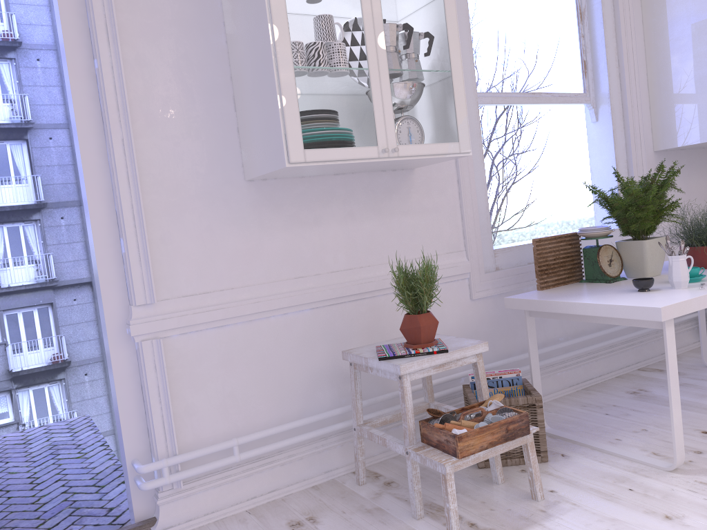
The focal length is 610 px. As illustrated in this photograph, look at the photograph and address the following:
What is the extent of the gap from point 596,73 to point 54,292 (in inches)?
172

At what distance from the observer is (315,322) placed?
2535 mm

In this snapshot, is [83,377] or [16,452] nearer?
[16,452]

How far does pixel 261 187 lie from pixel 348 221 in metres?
0.41

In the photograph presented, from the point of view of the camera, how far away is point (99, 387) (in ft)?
17.1

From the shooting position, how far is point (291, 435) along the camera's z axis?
248cm

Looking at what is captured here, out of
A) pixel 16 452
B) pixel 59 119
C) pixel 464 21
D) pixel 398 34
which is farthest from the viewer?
pixel 59 119

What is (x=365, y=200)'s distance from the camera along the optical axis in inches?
105

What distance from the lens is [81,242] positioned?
16.9 feet

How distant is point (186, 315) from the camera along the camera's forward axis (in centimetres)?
224

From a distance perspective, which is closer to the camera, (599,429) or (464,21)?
(599,429)

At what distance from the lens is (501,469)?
2.27 metres

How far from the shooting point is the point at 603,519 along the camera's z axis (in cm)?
194

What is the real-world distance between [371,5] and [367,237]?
932mm

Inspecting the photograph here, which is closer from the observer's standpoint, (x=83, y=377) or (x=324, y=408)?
(x=324, y=408)

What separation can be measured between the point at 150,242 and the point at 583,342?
7.77ft

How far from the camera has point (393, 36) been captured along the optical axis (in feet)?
7.39

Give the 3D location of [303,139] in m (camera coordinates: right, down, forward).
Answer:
(-0.17, -0.42, 2.07)

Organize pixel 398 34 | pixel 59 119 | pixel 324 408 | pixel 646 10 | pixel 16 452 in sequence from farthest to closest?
pixel 59 119 > pixel 646 10 > pixel 16 452 > pixel 324 408 > pixel 398 34

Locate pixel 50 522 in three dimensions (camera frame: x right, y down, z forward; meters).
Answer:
(-1.19, 1.01, 2.40)

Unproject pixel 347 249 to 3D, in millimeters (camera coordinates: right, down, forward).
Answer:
(-25, -66, 2612)

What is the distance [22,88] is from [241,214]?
362cm

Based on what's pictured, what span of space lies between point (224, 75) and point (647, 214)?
188cm
